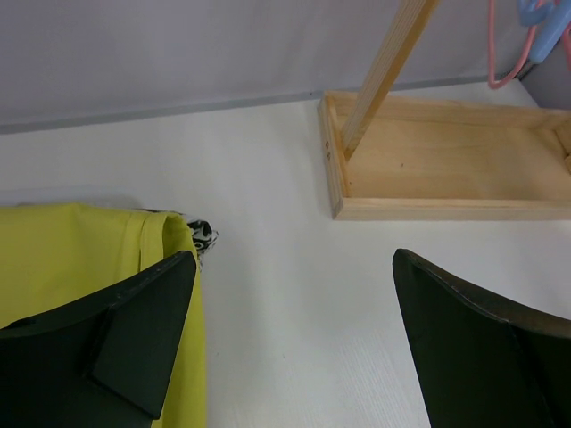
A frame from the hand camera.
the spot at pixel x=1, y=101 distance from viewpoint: 50 centimetres.
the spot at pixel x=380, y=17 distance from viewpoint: 59 centimetres.
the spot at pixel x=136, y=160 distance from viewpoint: 55 centimetres.
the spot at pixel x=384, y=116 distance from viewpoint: 68 centimetres.
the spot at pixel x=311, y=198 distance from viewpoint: 58 centimetres.
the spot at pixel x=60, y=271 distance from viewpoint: 26 centimetres.
